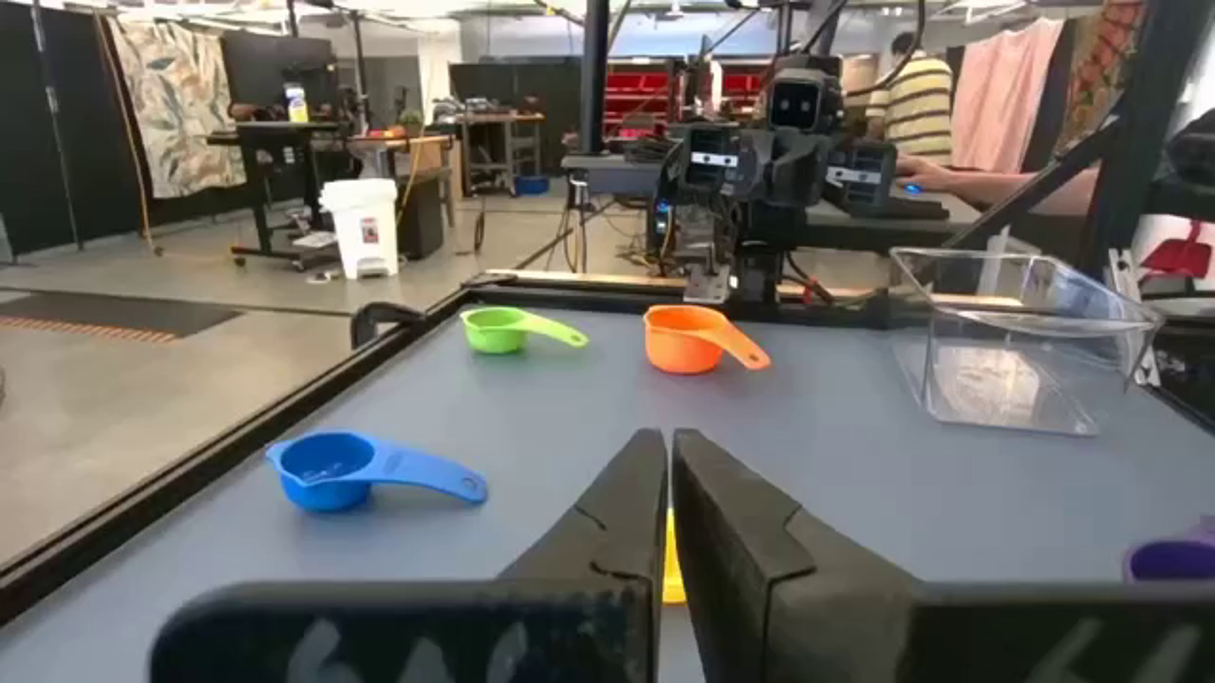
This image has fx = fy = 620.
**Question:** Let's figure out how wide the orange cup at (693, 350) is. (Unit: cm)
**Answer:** Close to 9.8 centimetres.

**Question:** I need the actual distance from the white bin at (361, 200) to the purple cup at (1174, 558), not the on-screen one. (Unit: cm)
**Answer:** About 411.0 centimetres, straight-line.

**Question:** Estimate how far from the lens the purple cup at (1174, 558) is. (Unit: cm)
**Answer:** Its depth is about 33.5 centimetres.

